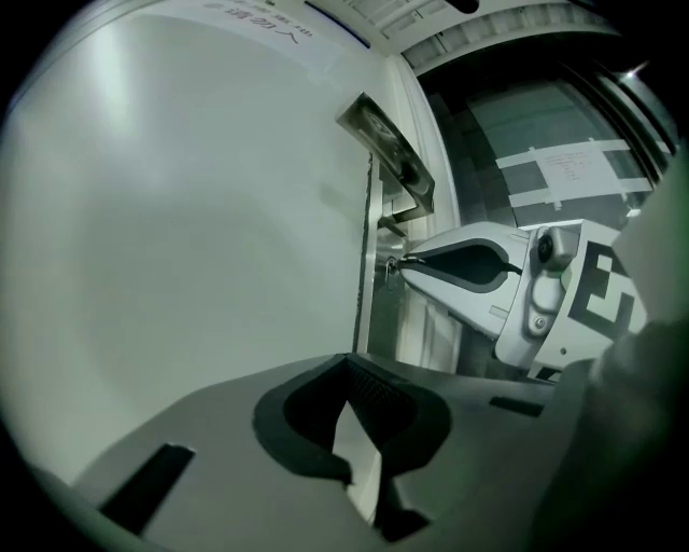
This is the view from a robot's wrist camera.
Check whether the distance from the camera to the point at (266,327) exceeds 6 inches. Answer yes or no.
No.
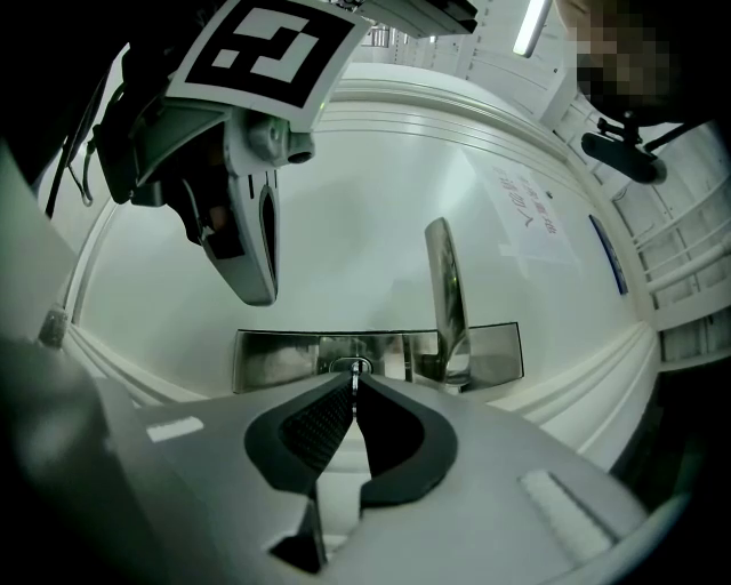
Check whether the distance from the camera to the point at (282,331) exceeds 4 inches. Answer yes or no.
Yes.
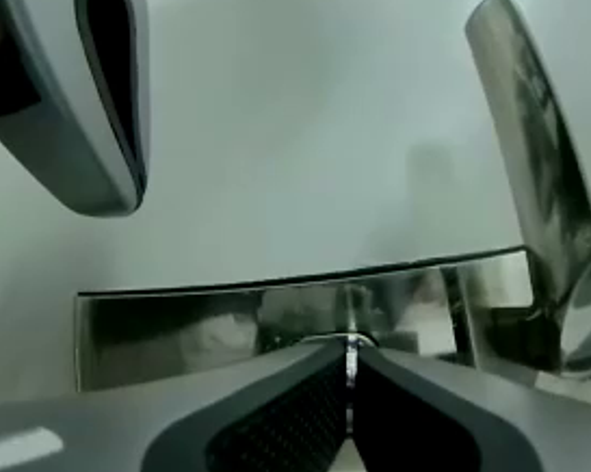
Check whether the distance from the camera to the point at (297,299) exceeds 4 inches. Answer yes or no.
Yes.
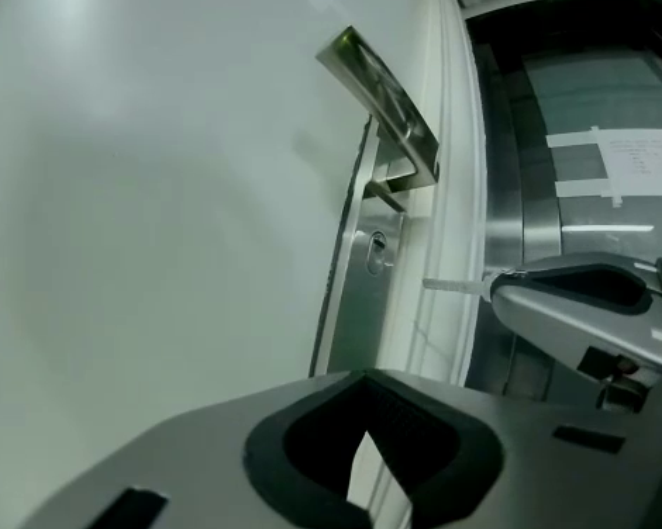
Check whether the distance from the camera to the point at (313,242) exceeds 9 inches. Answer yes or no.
No.
